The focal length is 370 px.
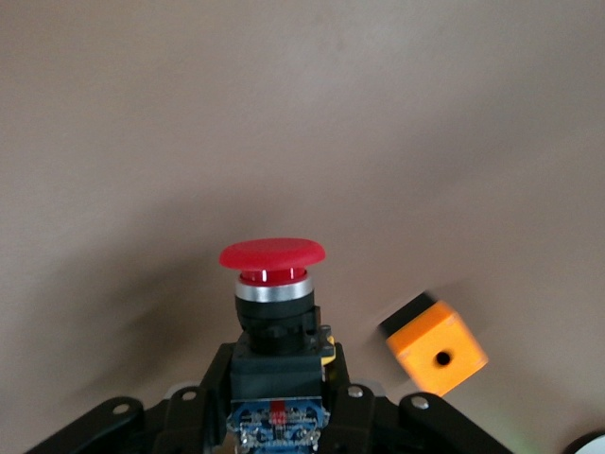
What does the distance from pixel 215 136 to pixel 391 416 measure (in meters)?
0.314

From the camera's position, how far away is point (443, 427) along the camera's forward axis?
9.6 centimetres

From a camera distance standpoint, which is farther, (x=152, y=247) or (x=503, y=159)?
(x=503, y=159)

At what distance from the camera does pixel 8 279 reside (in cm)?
36.8

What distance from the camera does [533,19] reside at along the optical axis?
1.235 ft

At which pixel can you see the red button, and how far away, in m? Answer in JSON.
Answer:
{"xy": [272, 280], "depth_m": 0.128}

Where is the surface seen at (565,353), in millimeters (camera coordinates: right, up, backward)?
(350, -167, -486)

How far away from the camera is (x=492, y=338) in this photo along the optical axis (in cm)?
46.4

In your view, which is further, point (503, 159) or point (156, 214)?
point (503, 159)

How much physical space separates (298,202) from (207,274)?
0.410 feet

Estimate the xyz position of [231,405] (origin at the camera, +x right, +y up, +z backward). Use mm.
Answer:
(-28, -69, -141)

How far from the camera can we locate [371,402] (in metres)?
0.109

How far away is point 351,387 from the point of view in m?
0.117

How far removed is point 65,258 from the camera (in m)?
0.371

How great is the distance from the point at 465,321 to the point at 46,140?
0.499 m

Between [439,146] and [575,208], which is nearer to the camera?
[439,146]

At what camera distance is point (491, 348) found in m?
0.468

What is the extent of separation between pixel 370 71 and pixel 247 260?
0.307 meters
